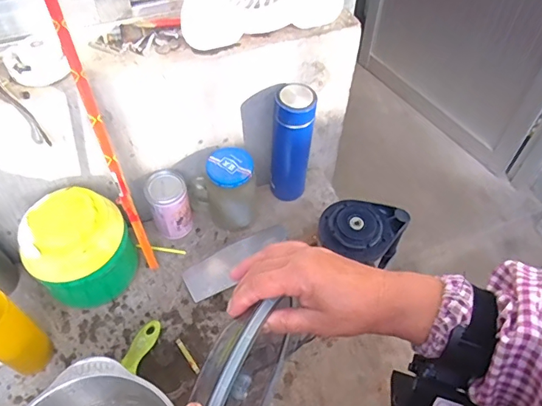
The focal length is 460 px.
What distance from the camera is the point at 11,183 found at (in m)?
0.680

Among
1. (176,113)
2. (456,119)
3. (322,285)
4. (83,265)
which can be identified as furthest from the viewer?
(456,119)

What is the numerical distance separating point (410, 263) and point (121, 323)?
3.365 ft

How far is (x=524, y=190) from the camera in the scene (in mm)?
1746

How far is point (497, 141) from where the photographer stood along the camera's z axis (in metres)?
1.722

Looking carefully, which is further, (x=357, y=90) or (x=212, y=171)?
(x=357, y=90)

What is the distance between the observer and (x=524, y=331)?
32.3 centimetres

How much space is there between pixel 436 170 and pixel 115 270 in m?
1.395

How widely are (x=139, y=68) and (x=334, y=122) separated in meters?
0.369

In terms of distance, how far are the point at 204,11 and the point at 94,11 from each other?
151 mm

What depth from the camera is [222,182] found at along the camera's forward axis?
731 millimetres

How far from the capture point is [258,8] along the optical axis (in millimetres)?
680

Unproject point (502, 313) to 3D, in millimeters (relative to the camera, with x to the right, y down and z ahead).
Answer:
(171, 82, 342)

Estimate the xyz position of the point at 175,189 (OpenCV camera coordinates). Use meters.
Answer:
(-0.157, -0.023, 0.761)

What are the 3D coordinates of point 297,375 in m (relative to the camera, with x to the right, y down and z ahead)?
(0.040, 0.257, 0.692)

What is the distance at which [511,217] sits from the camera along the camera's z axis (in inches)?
66.38

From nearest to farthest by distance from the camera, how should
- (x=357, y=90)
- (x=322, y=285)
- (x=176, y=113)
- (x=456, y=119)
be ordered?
(x=322, y=285) → (x=176, y=113) → (x=456, y=119) → (x=357, y=90)

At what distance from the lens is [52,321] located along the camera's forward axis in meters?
0.741

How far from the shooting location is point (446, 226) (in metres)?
1.642

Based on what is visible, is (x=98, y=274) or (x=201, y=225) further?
(x=201, y=225)

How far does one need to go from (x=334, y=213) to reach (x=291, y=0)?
32.2 centimetres

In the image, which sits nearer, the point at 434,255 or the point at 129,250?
the point at 129,250

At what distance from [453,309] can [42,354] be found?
591 millimetres
